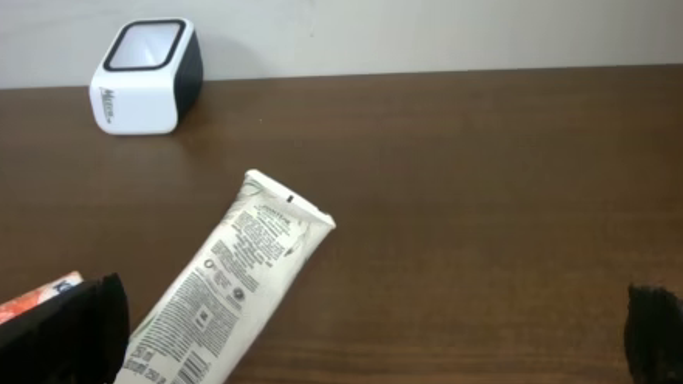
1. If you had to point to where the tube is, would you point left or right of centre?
Left
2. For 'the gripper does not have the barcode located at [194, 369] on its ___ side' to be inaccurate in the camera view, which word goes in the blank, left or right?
Left
